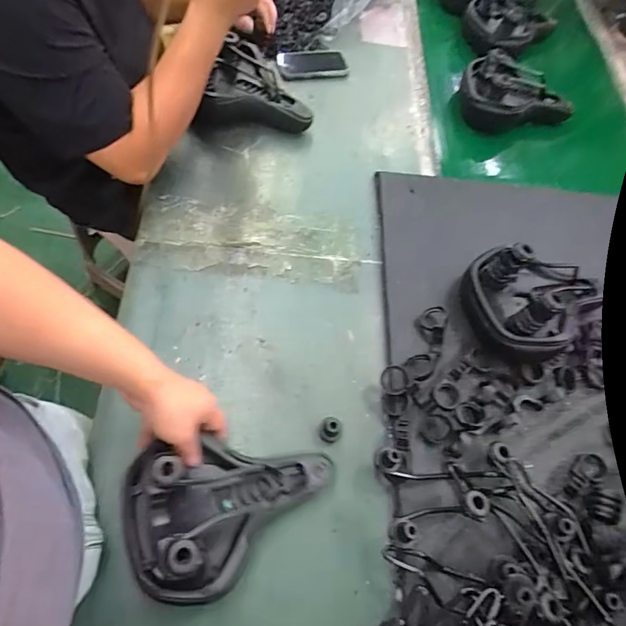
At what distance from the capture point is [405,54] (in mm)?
1061

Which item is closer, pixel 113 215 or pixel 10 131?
pixel 10 131

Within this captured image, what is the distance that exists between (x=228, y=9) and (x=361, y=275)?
0.458 meters

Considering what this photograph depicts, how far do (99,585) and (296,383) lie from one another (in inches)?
13.65

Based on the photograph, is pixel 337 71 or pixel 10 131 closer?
pixel 10 131

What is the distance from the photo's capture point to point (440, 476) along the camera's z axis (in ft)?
2.055

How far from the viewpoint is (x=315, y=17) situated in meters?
1.085

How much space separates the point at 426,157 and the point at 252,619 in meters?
0.838

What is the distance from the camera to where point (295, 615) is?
0.555 metres

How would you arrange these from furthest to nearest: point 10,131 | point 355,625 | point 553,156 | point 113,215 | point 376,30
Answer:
point 553,156 > point 376,30 > point 113,215 > point 10,131 > point 355,625

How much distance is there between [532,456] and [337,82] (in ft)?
2.748

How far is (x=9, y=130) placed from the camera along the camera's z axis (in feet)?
2.472

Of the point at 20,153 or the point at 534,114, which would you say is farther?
the point at 534,114

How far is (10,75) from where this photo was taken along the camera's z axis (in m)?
0.596

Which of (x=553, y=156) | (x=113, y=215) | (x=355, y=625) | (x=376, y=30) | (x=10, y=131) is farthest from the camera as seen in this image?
(x=553, y=156)

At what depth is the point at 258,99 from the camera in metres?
0.890

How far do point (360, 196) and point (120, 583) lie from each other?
70.3 cm

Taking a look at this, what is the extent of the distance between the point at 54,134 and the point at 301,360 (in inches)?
19.89

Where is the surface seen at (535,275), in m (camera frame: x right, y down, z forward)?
(0.347, -0.059, 0.714)

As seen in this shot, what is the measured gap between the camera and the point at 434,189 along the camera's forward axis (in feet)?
2.703

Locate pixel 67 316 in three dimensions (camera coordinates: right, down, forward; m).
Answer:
(-0.209, 0.003, 0.390)

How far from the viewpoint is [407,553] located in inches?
21.51

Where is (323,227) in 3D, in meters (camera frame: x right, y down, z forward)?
(0.019, -0.153, 0.815)
